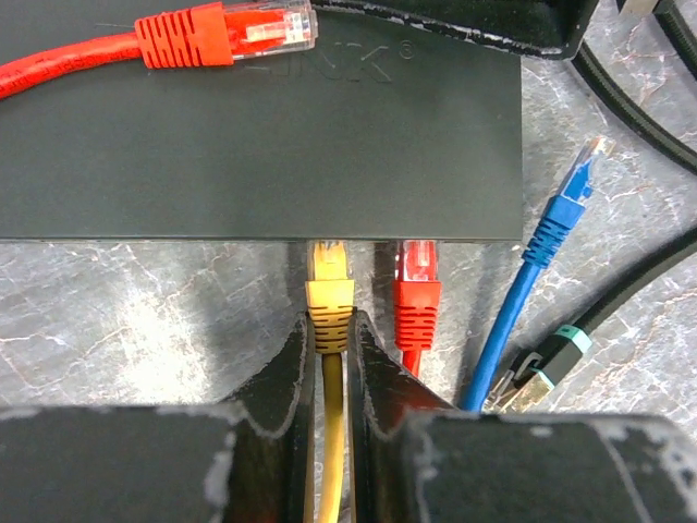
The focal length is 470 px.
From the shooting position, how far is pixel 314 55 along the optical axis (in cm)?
12.9

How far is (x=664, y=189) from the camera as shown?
7.11 inches

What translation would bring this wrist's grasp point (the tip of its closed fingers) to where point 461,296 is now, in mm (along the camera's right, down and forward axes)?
(43, -7, 15)

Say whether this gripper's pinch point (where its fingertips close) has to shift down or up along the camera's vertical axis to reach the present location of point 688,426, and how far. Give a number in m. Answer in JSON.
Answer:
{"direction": "down", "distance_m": 0.045}

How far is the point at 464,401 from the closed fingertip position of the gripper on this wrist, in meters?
0.053

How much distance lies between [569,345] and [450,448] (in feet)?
0.477

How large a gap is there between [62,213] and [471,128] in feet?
0.372

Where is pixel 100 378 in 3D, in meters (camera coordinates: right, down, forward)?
(-0.075, 0.035, 0.141)

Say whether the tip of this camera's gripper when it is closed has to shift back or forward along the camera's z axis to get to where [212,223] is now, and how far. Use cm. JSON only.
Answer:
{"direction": "back", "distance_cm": 2.3}

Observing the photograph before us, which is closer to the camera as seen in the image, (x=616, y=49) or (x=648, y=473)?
(x=648, y=473)

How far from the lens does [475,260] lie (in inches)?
6.49

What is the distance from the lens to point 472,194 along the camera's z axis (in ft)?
0.452

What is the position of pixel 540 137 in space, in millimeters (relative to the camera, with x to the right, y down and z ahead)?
(69, -44, 170)

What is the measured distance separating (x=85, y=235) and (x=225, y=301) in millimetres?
45

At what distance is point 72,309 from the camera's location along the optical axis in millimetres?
139

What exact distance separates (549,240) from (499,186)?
0.084 feet

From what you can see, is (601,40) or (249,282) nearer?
(249,282)

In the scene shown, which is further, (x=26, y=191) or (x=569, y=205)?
(x=569, y=205)

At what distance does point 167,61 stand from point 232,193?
0.037 metres

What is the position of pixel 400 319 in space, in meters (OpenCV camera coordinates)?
(0.016, 0.018, 0.148)

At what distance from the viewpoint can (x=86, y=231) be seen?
0.121 metres

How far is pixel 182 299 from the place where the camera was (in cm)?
14.6

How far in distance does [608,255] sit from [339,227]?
108mm

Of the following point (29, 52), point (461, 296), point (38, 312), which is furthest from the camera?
point (461, 296)

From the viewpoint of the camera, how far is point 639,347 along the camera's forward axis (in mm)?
178

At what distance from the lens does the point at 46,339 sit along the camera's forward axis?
0.138 metres

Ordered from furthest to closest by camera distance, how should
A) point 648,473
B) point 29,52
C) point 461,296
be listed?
1. point 461,296
2. point 29,52
3. point 648,473
